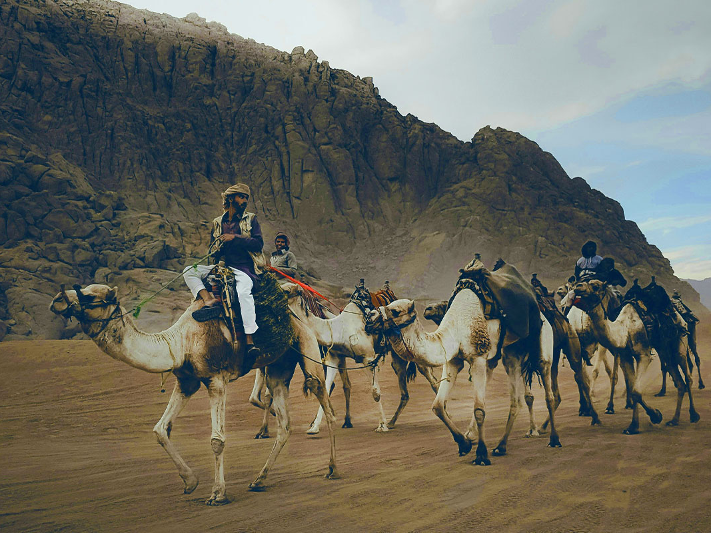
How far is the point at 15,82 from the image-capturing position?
55.2 meters

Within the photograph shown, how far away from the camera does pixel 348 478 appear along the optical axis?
24.3 ft

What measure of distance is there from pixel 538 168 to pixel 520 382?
222ft

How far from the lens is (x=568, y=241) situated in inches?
2514

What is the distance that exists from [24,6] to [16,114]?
43.7ft

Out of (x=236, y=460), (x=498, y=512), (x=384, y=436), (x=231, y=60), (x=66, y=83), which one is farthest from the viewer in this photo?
(x=231, y=60)

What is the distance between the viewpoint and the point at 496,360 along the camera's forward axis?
363 inches

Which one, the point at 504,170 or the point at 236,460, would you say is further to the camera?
the point at 504,170

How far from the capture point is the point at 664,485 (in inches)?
262

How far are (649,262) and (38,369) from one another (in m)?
64.9

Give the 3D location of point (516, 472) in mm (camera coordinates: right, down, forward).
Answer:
(2041, 2619, 7416)

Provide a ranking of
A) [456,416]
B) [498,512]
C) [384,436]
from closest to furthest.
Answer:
[498,512] → [384,436] → [456,416]

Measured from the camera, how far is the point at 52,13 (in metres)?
60.7

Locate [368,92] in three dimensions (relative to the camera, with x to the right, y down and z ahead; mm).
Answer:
(1740, -22513, 75730)

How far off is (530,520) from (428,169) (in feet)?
224

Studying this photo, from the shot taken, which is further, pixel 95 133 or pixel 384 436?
pixel 95 133

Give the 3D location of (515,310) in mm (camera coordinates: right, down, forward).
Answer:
(2424, 660, 8844)

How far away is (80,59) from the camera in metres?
60.5

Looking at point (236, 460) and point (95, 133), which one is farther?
point (95, 133)

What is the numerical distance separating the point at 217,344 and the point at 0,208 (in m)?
42.8

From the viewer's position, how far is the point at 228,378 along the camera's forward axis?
696 cm

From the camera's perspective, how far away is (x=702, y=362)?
24.8 meters

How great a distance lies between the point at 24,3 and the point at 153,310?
43596 mm
